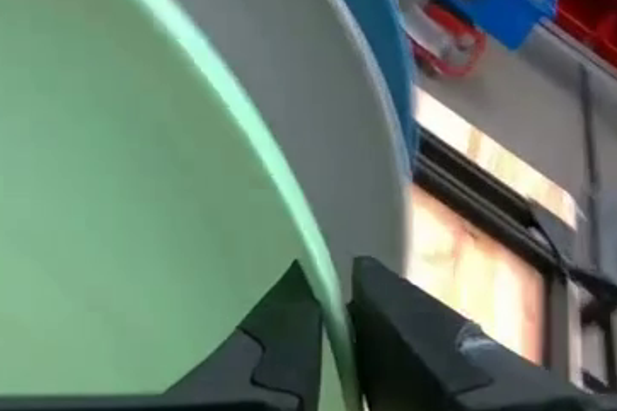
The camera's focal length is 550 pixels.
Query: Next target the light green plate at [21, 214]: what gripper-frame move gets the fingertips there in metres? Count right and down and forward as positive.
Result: (-0.071, -0.004, 0.022)
